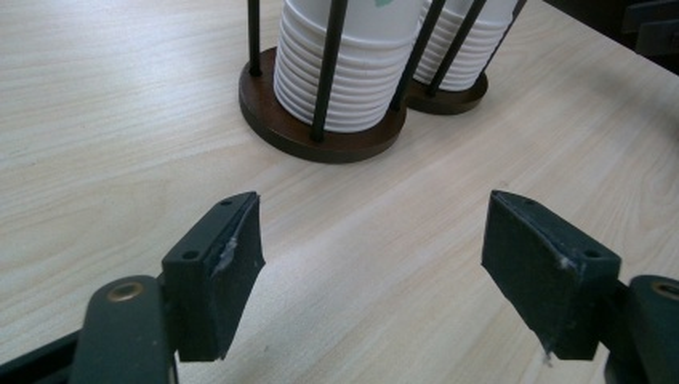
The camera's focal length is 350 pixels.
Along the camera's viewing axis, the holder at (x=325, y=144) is 8 inches out.
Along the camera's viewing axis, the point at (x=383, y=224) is 7 inches out.
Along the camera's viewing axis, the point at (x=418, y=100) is 10 inches out.
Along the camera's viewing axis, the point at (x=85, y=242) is 5 inches out.
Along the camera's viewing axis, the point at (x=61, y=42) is 8 inches out.
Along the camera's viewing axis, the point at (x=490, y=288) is 7 inches out.
